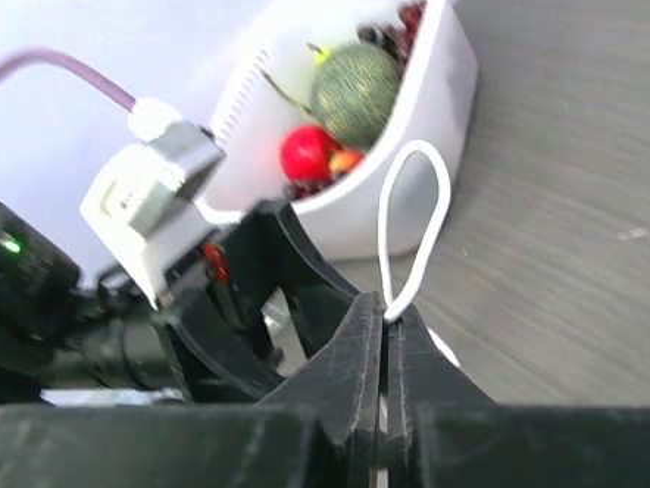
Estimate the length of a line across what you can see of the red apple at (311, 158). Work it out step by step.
Actual size ≈ 6.8 cm
Edges: (311, 125), (311, 181)
Size in pixels = 181 - 125 = 56 px
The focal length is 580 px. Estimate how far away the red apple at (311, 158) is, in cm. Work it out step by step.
Distance from the camera = focal length * actual size / size in pixels = 580 * 6.8 / 56 = 70.4 cm
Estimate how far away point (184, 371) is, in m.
0.234
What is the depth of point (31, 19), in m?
0.589
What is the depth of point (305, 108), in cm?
74.6
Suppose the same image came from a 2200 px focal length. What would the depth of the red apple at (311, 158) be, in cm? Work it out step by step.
Distance from the camera = focal length * actual size / size in pixels = 2200 * 6.8 / 56 = 267.1 cm
